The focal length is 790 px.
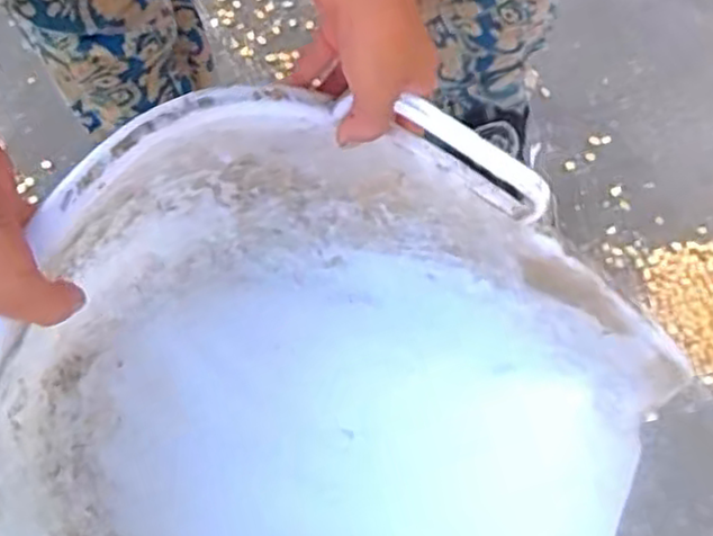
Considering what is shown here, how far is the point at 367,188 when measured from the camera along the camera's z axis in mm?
539

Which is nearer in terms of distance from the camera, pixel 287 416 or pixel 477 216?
pixel 477 216

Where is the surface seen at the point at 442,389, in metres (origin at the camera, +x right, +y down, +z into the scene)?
(0.062, 0.089, 0.570)

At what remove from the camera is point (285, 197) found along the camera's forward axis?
559 millimetres

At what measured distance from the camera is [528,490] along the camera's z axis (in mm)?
544

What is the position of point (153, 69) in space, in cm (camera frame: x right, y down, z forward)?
(-16.0, -15.5, 62.3)

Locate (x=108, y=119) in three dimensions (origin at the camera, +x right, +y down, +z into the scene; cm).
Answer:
(-20.3, -12.0, 64.4)

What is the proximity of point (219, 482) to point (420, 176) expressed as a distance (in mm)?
258

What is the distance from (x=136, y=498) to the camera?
0.54m

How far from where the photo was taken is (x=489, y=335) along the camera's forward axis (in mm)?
572

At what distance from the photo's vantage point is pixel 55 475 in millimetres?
526

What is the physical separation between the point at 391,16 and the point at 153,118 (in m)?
0.14

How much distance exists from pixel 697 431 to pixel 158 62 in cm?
56.9

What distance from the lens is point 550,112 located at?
0.85 metres

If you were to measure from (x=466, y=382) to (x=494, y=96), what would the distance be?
0.27m

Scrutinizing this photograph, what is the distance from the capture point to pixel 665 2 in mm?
921

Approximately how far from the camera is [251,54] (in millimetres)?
895

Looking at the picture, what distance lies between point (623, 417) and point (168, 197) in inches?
14.00
